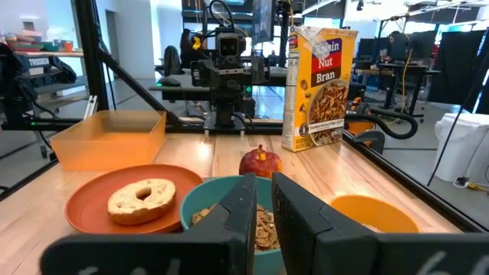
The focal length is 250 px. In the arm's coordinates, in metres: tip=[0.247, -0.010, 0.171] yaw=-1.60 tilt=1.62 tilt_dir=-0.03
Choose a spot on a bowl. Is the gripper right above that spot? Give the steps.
Bowl: at (200, 205)
Where the gripper would land: below the image
Offset right in the image ≈ -0.057 m
Offset up in the image ≈ 0.183 m
Image right, in the arm's axes = (cos(yaw), sin(yaw)) = (cos(-1.60), sin(-1.60)) = (-0.029, -1.000)
Image up, in the arm's axes = (-sin(yaw), cos(yaw)) = (1.000, -0.029)
Move = offset right * image right + offset up * image up = -0.057 * (-0.029, -1.000) + 0.183 * (1.000, -0.029) = (0.185, 0.052) m
Goal = tip + move = (0.247, -0.010) + (0.185, 0.052) = (0.432, 0.042) m
Length of the move = sqrt(0.185^2 + 0.052^2) = 0.192 m
Lined up (within 0.02 m)? 0.192 >= 0.02, so no
